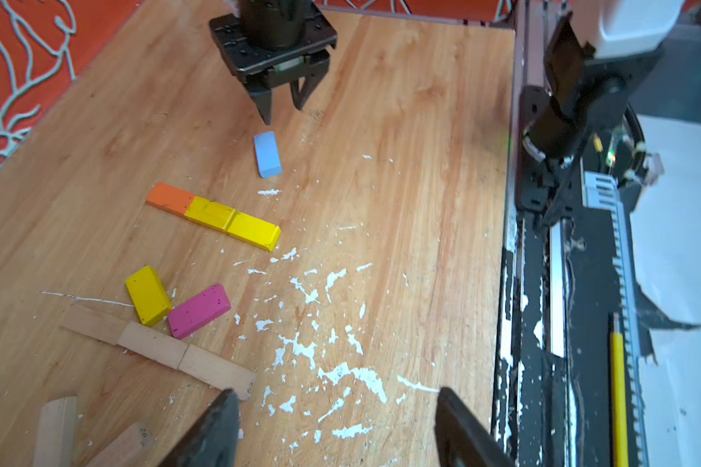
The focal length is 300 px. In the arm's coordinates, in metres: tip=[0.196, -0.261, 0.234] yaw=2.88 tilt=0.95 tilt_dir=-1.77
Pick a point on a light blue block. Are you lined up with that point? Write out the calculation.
Light blue block: pixel (264, 140)
Where the gripper would land if lowered straight down: (355, 400)
Error right in the picture ≈ -0.116 m
Error up in the picture ≈ 0.297 m
Picture right, in the arm's axes = (cos(yaw), sin(yaw)) = (cos(2.88), sin(2.88)) = (-0.966, 0.259)
Picture up, in the arm's axes = (-sin(yaw), cos(yaw)) = (-0.259, -0.966)
Move = error right × picture right + error up × picture up = -0.116 × (-0.966, 0.259) + 0.297 × (-0.259, -0.966) = (0.035, -0.317) m
New position = tip + move = (0.196, -0.261) + (0.035, -0.317) = (0.231, -0.578) m
Length of the move = √(0.035² + (-0.317)²) = 0.319 m
Lined up (within 0.02 m)? 0.319 ≥ 0.02, so no
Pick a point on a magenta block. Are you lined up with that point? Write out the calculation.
Magenta block: pixel (208, 305)
Where the gripper would land if lowered straight down: (355, 400)
Error right in the picture ≈ -0.155 m
Error up in the picture ≈ 0.086 m
Picture right, in the arm's axes = (cos(yaw), sin(yaw)) = (cos(2.88), sin(2.88)) = (-0.966, 0.259)
Picture up, in the arm's axes = (-sin(yaw), cos(yaw)) = (-0.259, -0.966)
Move = error right × picture right + error up × picture up = -0.155 × (-0.966, 0.259) + 0.086 × (-0.259, -0.966) = (0.127, -0.123) m
New position = tip + move = (0.196, -0.261) + (0.127, -0.123) = (0.323, -0.384) m
Length of the move = √(0.127² + (-0.123)²) = 0.177 m
Lined up (within 0.02 m)? 0.177 ≥ 0.02, so no
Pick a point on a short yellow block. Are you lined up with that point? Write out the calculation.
Short yellow block: pixel (205, 212)
Where the gripper would land if lowered straight down: (355, 400)
Error right in the picture ≈ -0.182 m
Error up in the picture ≈ 0.195 m
Picture right, in the arm's axes = (cos(yaw), sin(yaw)) = (cos(2.88), sin(2.88)) = (-0.966, 0.259)
Picture up, in the arm's axes = (-sin(yaw), cos(yaw)) = (-0.259, -0.966)
Move = error right × picture right + error up × picture up = -0.182 × (-0.966, 0.259) + 0.195 × (-0.259, -0.966) = (0.125, -0.236) m
New position = tip + move = (0.196, -0.261) + (0.125, -0.236) = (0.321, -0.497) m
Length of the move = √(0.125² + (-0.236)²) = 0.267 m
Lined up (within 0.02 m)? 0.267 ≥ 0.02, so no
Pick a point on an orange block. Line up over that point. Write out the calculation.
Orange block: pixel (167, 197)
Where the gripper would land if lowered straight down: (355, 400)
Error right in the picture ≈ -0.238 m
Error up in the picture ≈ 0.219 m
Picture right, in the arm's axes = (cos(yaw), sin(yaw)) = (cos(2.88), sin(2.88)) = (-0.966, 0.259)
Picture up, in the arm's axes = (-sin(yaw), cos(yaw)) = (-0.259, -0.966)
Move = error right × picture right + error up × picture up = -0.238 × (-0.966, 0.259) + 0.219 × (-0.259, -0.966) = (0.173, -0.273) m
New position = tip + move = (0.196, -0.261) + (0.173, -0.273) = (0.369, -0.534) m
Length of the move = √(0.173² + (-0.273)²) = 0.323 m
Lined up before moving (within 0.02 m)? 0.323 ≥ 0.02, so no
